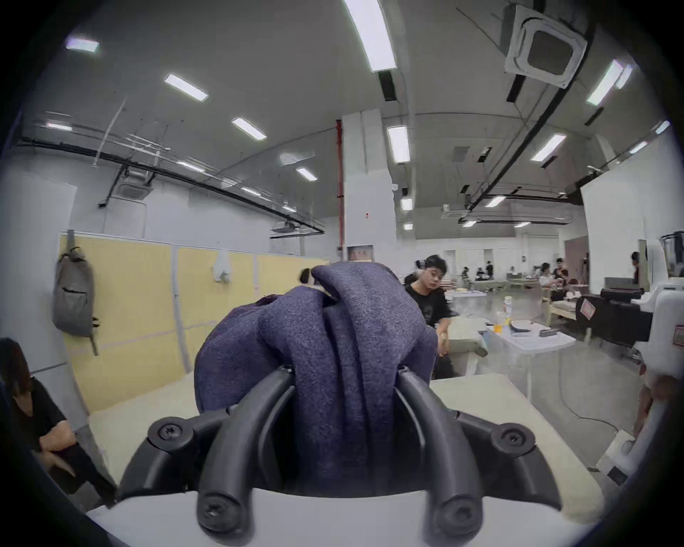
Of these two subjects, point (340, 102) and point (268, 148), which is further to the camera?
point (268, 148)

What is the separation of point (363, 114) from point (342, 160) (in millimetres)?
1432

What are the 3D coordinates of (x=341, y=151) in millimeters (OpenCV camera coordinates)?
(-6, -3100, 4553)

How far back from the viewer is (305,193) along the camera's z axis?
9.023 metres

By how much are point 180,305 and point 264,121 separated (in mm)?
5412

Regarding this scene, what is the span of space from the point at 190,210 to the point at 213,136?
157.38 inches

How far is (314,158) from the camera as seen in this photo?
631.5 centimetres

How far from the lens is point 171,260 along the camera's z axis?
1.188 meters

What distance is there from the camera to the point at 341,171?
4569mm

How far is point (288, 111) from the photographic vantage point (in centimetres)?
399.7

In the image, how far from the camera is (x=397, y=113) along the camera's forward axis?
4.125 m

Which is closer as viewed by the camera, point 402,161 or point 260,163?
point 402,161

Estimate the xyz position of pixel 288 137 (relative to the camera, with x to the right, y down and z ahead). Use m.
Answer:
(-1.641, -4.136, 5.134)

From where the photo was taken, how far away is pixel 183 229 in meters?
6.719

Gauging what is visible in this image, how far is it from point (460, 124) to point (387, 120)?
208.1 centimetres

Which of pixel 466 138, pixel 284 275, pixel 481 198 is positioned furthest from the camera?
pixel 481 198

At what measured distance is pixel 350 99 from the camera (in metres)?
3.731

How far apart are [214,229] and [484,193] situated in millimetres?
11097

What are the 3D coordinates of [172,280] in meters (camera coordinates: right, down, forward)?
(-1.282, 0.049, 1.190)

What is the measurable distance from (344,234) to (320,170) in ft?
14.038

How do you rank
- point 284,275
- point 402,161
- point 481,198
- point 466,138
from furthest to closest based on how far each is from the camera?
point 481,198
point 466,138
point 402,161
point 284,275

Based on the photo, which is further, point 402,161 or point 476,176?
point 476,176

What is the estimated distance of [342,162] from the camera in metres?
4.528
